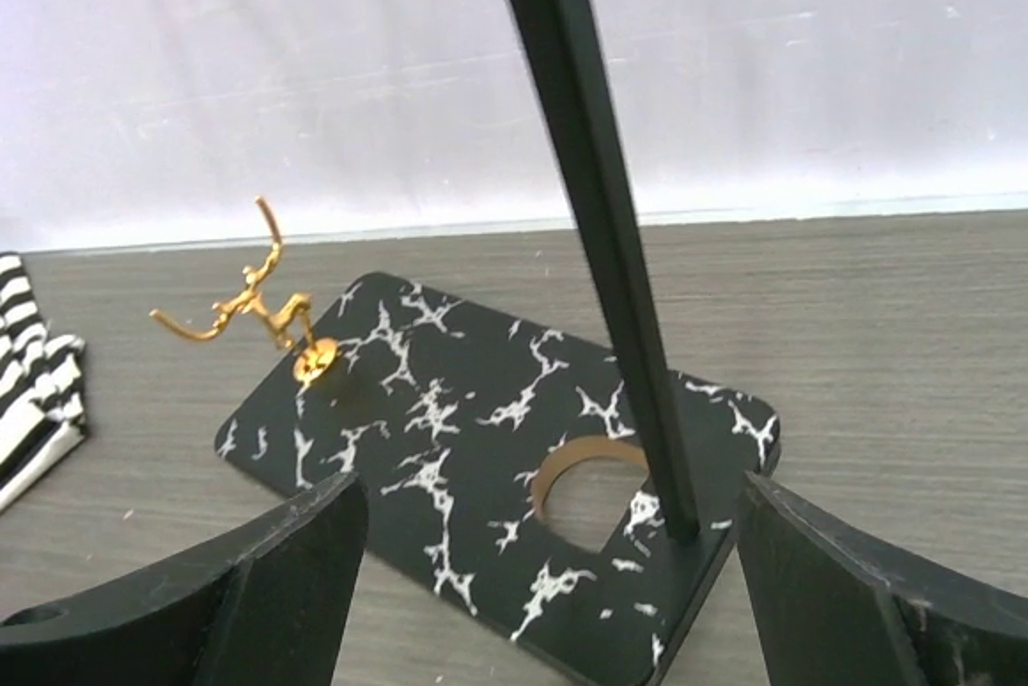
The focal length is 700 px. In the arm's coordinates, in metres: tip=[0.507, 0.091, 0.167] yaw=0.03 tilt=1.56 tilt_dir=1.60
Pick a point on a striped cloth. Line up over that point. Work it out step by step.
Striped cloth: pixel (41, 380)
Where the gripper would land: (633, 681)
Error right in the image ~ -0.368 m
Error up in the image ~ 0.215 m
Image right, in the arm's axes = (cos(yaw), sin(yaw)) = (cos(0.03), sin(0.03)) = (1.000, 0.030)
Image up, in the arm's axes = (-sin(yaw), cos(yaw)) = (-0.030, 1.000)
Move = error right * image right + error up * image up = -0.368 * (1.000, 0.030) + 0.215 * (-0.030, 1.000) = (-0.374, 0.204) m
New position = tip + move = (0.507, 0.091) + (-0.374, 0.204) = (0.133, 0.295) m
Distance to move = sqrt((-0.374)**2 + 0.204**2) = 0.426 m
Already lined up (within 0.02 m)? 0.426 >= 0.02, so no
